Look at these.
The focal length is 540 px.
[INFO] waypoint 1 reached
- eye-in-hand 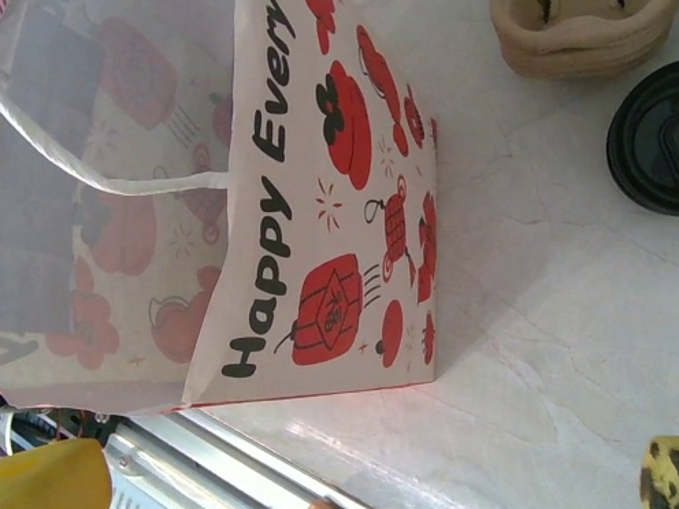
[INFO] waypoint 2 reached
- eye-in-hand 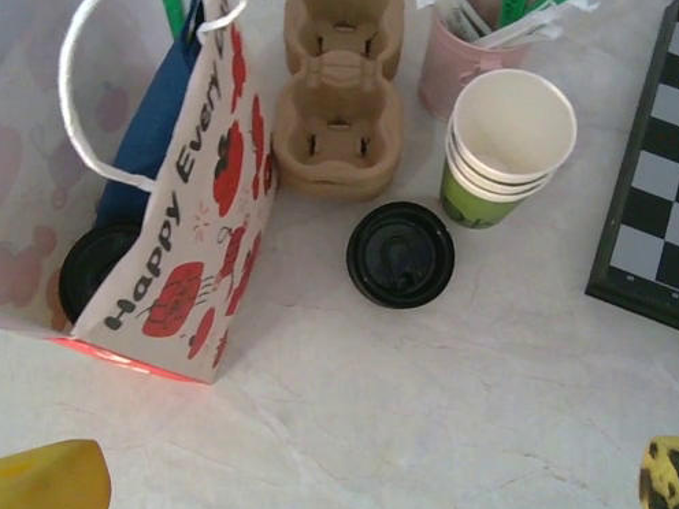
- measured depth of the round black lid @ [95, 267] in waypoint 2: 369 millimeters
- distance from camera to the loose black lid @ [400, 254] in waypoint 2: 470 millimeters
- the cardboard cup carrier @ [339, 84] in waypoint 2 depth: 464 millimeters
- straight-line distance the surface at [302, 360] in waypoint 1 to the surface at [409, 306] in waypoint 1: 128 millimeters
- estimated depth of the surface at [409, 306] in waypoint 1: 320 millimeters
